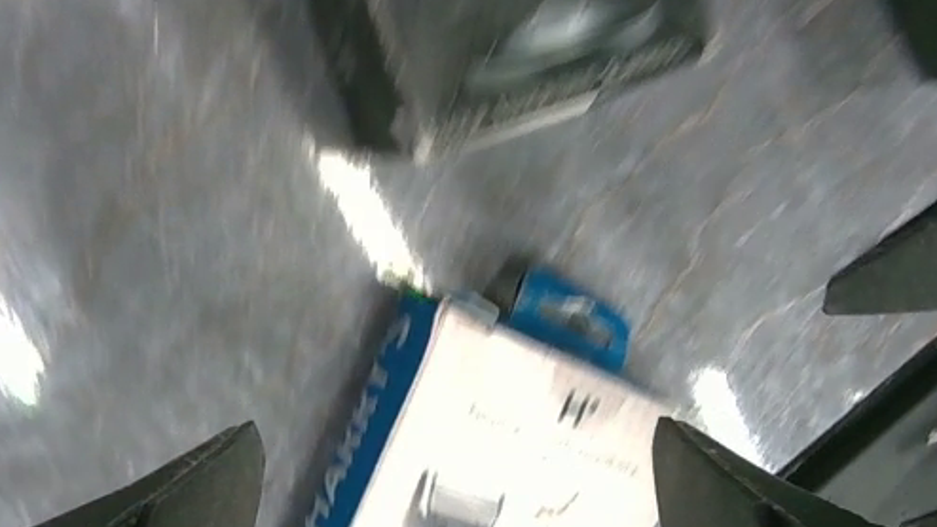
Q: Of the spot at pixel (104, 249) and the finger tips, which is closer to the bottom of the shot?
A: The finger tips
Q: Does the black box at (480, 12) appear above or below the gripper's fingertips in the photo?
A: Above
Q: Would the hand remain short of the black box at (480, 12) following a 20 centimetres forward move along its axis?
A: No
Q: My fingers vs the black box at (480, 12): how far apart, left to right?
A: Right: 0.6 centimetres
